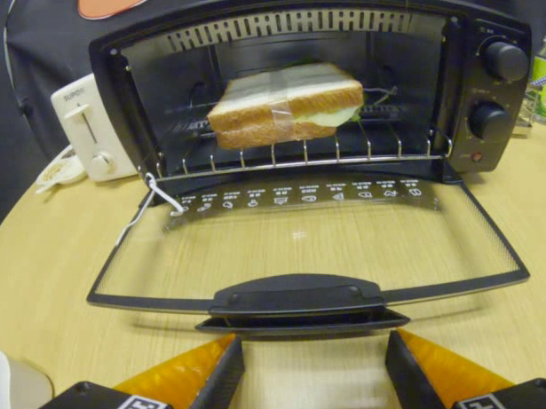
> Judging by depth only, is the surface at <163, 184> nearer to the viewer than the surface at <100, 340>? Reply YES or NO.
NO
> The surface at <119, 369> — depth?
Roughly 134 millimeters.
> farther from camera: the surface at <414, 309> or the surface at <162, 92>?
The more distant is the surface at <162, 92>.
